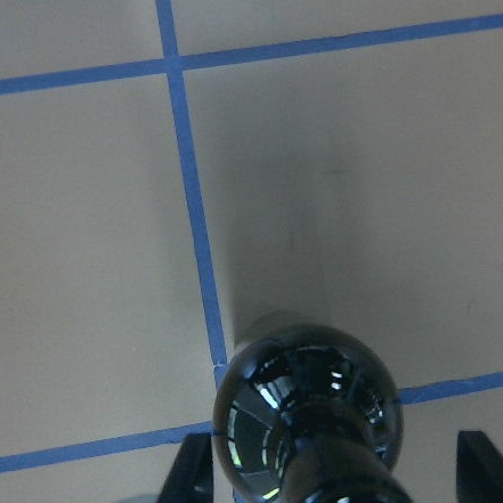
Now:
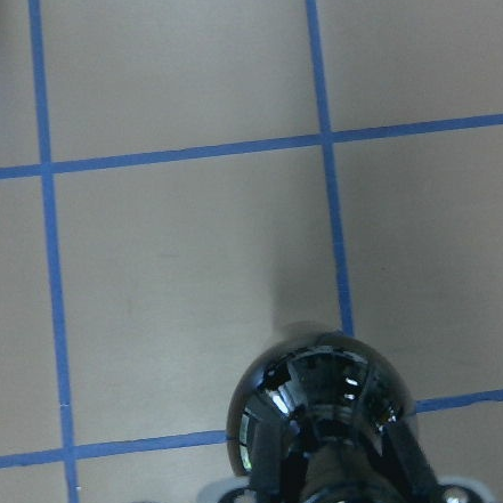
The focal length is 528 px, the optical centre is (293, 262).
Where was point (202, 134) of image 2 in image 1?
[368, 14]
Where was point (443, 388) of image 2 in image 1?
out of view
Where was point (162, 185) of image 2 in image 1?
[323, 82]
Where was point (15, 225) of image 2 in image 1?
[138, 139]
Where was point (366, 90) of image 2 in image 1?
out of view
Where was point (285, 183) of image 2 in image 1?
[475, 75]
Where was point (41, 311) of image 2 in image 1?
[180, 249]
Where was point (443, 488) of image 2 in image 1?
on the gripper
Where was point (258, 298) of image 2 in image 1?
[450, 221]
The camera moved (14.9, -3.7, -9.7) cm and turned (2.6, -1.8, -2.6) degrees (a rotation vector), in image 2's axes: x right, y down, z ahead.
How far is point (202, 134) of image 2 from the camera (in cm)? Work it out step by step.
Match in image 1: (368, 14)
Lens distortion: small
Corrected for the turn = (368, 14) rotated by (-2.6, 1.8, 2.6) degrees = (394, 45)
Shift in x = 394 - 202 = 192 px
Pixels from centre = 394 - 293 = 101 px
Depth = (focal length * move right - pixels from centre * move ahead) / shift = (528 * 14.9 - 101 * (-9.7)) / 192 = (7867.2 - (-979.7)) / 192 = 8846.9 / 192 = 46.1 cm
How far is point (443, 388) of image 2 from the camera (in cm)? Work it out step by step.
Match in image 1: out of view, so can't triangulate
Estimated depth ≈ 46.0 cm
